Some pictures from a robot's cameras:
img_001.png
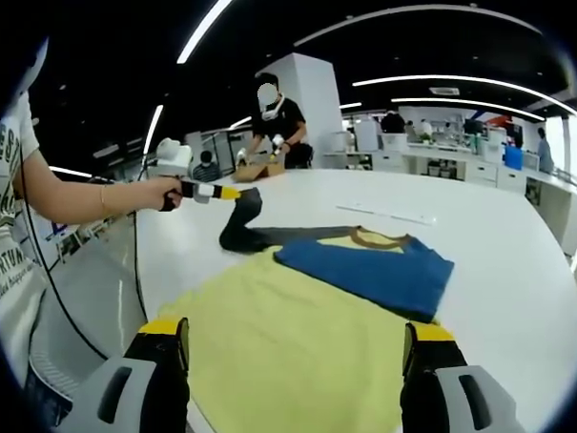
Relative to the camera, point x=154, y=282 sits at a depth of 36.1 centimeters.
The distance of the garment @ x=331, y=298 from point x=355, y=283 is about 4.3 centimeters.
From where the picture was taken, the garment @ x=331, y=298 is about 26.4 centimeters away.
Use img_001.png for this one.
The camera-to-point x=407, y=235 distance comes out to 36.0 centimeters.
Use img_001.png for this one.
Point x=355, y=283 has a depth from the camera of 27.6 centimeters.
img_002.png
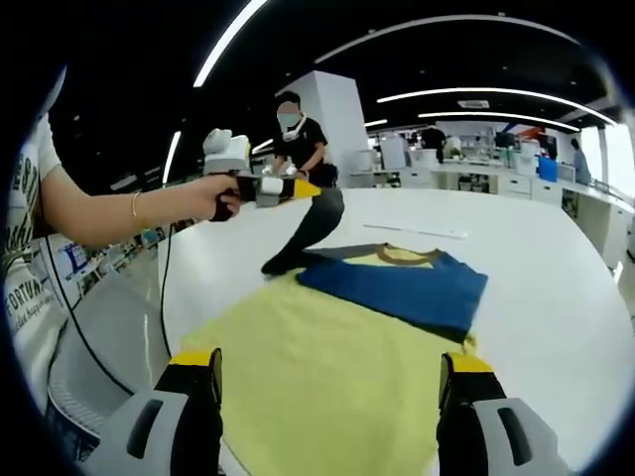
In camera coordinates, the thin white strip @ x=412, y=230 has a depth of 50.7 centimeters.
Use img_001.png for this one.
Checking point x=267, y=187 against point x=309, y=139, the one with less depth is point x=267, y=187.
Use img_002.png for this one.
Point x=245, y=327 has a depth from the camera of 28.9 centimeters.
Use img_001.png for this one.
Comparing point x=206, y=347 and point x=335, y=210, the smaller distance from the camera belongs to point x=206, y=347.
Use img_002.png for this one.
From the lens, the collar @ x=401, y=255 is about 39.4 centimeters away.
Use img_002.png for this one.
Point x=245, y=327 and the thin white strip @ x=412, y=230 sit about 44.1 centimeters from each other.
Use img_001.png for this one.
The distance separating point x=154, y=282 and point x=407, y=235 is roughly 55.1 centimeters.
